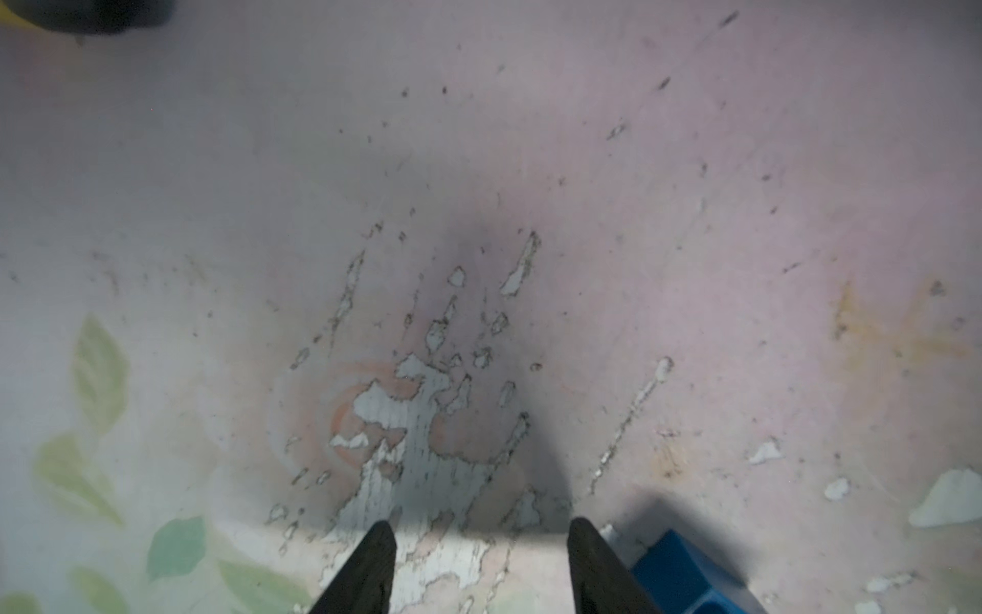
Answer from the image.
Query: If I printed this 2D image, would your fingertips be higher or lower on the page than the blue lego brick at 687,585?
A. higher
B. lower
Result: A. higher
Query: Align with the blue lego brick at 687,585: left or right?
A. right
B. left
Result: A. right
